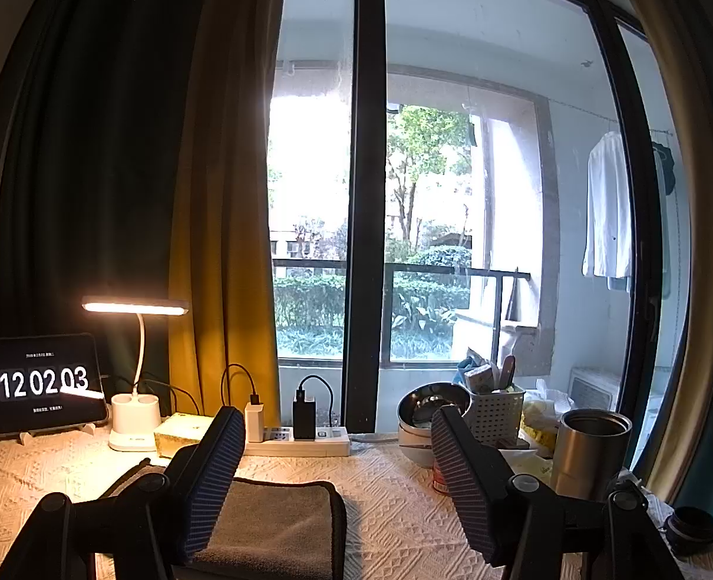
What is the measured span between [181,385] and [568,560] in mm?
703

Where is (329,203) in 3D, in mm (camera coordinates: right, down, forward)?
(-59, -195, 804)

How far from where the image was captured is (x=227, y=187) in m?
0.594

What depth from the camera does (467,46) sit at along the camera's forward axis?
0.883m

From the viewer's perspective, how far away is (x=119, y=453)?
471 millimetres

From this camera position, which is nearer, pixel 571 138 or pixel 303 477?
pixel 303 477

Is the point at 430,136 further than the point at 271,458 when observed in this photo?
Yes

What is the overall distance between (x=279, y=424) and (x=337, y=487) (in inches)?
8.28

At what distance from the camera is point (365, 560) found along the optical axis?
0.312 m

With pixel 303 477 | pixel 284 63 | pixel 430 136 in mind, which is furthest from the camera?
pixel 430 136

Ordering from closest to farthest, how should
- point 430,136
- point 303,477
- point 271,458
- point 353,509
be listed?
1. point 353,509
2. point 303,477
3. point 271,458
4. point 430,136

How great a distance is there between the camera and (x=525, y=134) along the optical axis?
98.7 centimetres

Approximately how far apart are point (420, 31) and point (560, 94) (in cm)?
53.0

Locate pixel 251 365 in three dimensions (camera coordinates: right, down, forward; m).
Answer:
(-0.191, 0.136, 0.633)

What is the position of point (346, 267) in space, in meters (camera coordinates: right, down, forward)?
(-0.022, -0.050, 0.794)

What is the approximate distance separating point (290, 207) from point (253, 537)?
2.163 feet

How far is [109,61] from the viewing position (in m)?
0.532

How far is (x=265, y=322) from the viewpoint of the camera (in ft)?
2.019

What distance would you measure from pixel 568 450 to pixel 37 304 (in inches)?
39.36

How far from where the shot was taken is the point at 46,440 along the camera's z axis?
1.409 feet

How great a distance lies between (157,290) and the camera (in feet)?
2.091

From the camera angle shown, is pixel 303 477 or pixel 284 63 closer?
pixel 303 477

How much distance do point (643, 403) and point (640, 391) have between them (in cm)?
4.6
